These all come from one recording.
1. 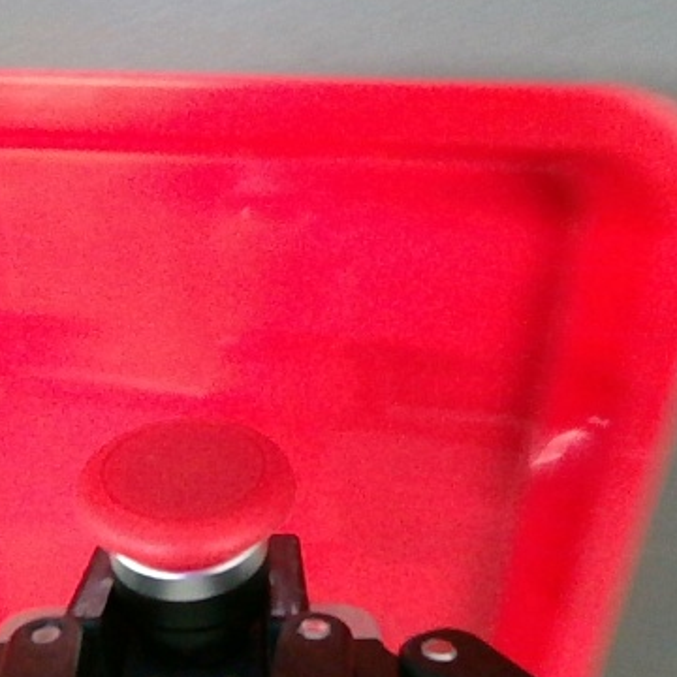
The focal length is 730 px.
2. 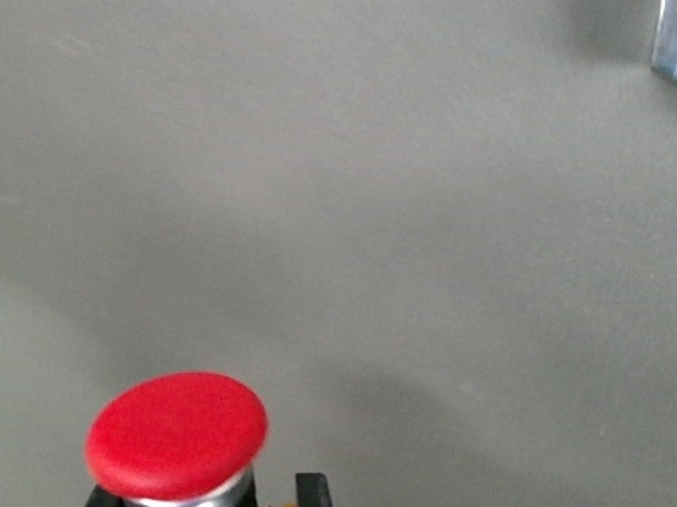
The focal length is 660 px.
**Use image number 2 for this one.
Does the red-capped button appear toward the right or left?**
Left.

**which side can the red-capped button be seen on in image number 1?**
Left.

